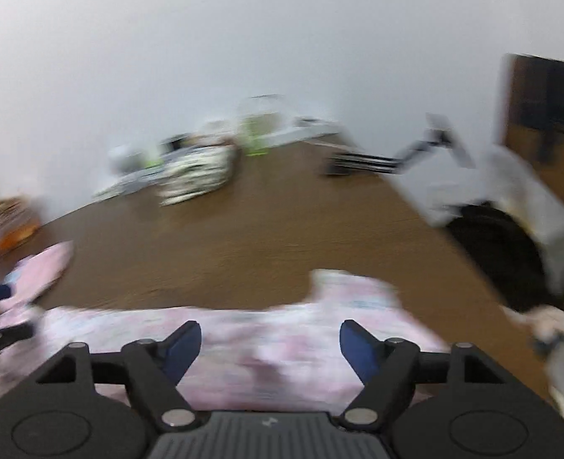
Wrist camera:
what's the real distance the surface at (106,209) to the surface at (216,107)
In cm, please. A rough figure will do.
Around 39 centimetres.

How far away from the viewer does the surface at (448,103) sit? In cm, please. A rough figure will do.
Its depth is about 76 centimetres.

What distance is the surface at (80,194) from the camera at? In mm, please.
Around 850 millimetres.

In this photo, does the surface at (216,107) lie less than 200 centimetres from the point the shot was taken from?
Yes.

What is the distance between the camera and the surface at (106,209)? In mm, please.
Depth: 725 millimetres.

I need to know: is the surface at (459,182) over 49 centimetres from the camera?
Yes.

